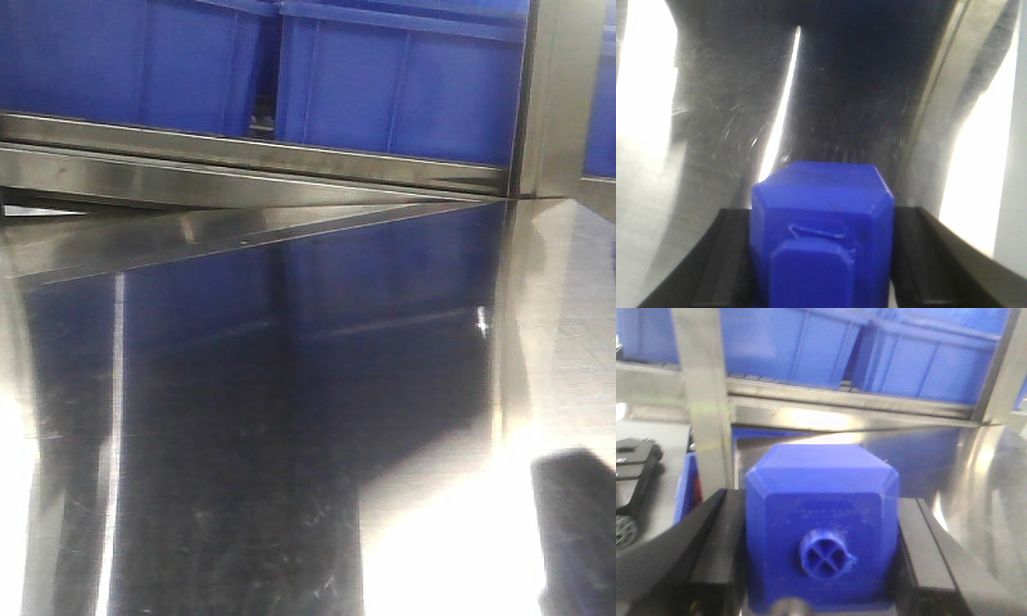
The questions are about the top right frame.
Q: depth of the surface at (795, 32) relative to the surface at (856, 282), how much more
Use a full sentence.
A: The range offset of the surface at (795, 32) beyond the surface at (856, 282) is 10.4 inches.
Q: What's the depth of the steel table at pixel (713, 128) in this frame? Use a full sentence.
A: The depth at the steel table at pixel (713, 128) is 11.8 inches.
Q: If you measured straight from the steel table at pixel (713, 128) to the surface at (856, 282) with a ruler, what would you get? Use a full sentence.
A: The straight-line distance between the steel table at pixel (713, 128) and the surface at (856, 282) is 9.9 inches.
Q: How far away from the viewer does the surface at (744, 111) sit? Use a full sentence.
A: From the look of it, the surface at (744, 111) is 12.1 inches from the camera.
